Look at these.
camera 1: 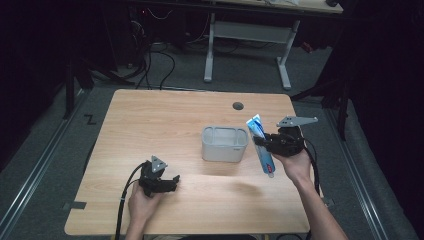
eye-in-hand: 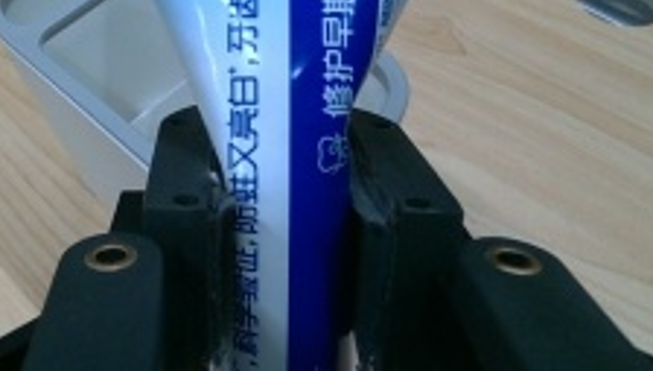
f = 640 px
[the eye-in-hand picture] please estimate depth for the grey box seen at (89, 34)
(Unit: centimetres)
about 22 centimeters
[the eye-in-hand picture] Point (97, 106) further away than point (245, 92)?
yes
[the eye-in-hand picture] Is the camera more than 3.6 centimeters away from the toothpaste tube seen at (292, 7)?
yes
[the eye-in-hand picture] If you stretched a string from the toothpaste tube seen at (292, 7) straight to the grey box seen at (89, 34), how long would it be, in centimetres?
about 17 centimeters
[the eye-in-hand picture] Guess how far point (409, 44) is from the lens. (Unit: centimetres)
about 35 centimeters
